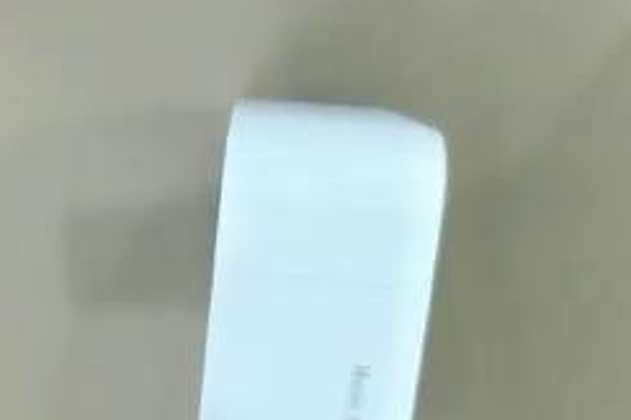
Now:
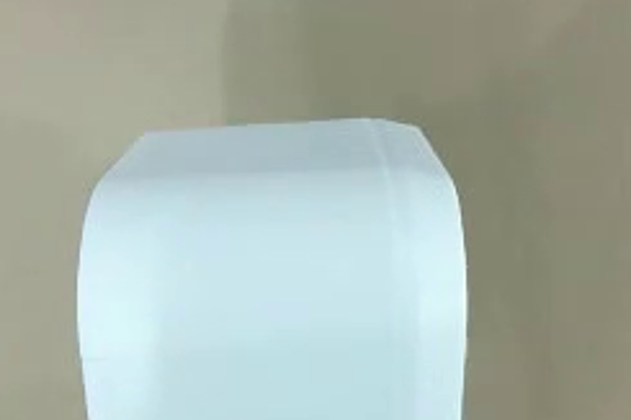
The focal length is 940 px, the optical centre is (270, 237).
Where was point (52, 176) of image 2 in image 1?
[71, 278]
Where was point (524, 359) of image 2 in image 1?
out of view
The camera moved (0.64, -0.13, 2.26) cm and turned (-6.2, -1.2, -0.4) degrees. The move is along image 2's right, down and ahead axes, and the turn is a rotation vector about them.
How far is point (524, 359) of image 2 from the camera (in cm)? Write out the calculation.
Same point in image 1: out of view, so can't triangulate
Estimated depth ≈ 26.0 cm
